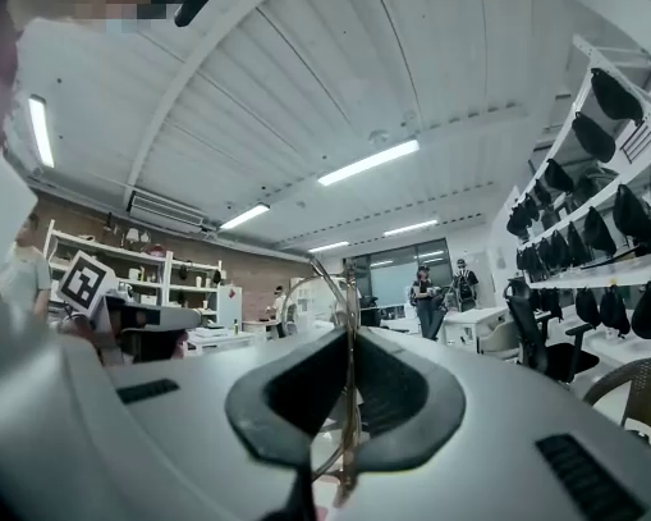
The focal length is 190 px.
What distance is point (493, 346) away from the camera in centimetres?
128.7

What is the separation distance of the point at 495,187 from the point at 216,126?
179.38 inches

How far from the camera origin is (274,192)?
9.883 ft

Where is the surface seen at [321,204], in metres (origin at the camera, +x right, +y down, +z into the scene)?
(-0.084, -1.028, 3.439)

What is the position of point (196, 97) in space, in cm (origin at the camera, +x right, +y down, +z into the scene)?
(-127.8, -143.8, 127.5)

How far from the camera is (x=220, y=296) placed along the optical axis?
3700 mm

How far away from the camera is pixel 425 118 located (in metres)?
1.534

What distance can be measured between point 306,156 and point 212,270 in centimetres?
299.4

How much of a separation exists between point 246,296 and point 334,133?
4.201 meters

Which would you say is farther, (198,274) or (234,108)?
(198,274)

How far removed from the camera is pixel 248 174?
251.9cm

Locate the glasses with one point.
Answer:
[349, 429]

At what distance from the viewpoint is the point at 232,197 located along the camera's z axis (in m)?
3.077

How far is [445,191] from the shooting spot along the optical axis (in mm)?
3005

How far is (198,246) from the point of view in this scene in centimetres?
394.4

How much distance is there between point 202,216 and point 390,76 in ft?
12.546

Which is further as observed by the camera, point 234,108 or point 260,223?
point 260,223

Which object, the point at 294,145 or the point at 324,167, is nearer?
the point at 294,145
